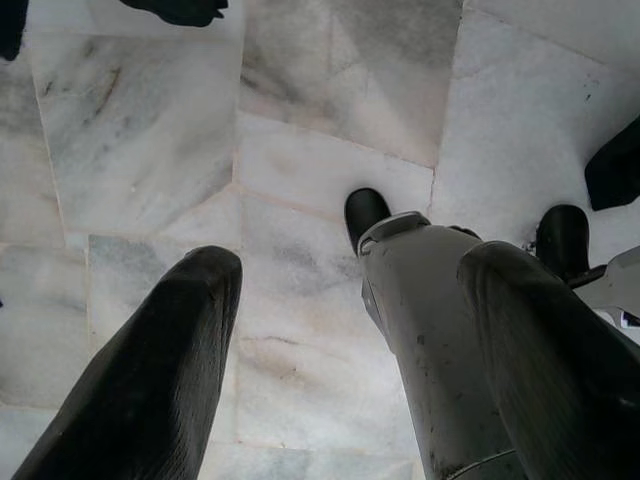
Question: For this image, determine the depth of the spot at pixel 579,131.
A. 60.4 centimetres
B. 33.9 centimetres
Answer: A

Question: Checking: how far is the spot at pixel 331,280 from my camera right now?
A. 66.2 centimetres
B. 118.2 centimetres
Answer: A

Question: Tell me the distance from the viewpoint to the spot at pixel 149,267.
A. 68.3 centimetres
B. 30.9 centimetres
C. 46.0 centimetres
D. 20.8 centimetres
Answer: A

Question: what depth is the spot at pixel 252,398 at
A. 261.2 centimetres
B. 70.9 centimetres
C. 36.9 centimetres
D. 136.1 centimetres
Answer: B

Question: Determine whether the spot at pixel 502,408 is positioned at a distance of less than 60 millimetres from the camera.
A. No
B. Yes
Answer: A

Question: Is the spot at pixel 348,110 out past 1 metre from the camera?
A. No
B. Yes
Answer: A

